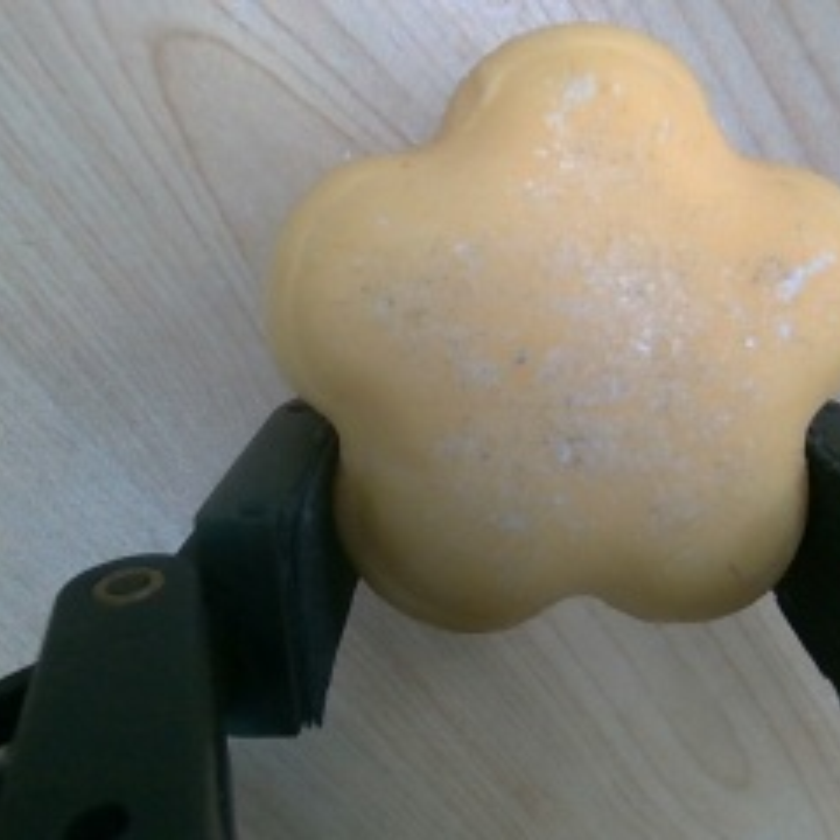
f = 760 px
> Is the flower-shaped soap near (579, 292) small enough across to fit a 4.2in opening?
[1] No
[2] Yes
2
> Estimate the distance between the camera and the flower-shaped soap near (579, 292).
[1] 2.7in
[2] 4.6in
1
